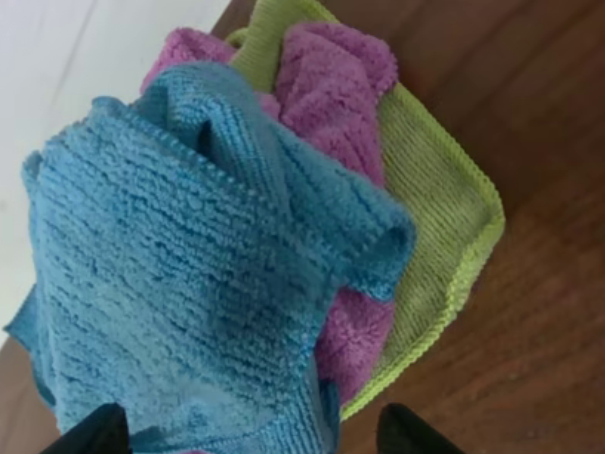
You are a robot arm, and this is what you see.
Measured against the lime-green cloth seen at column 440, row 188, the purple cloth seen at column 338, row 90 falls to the left in the image.
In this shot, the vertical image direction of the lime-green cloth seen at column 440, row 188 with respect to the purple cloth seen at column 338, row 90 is down.
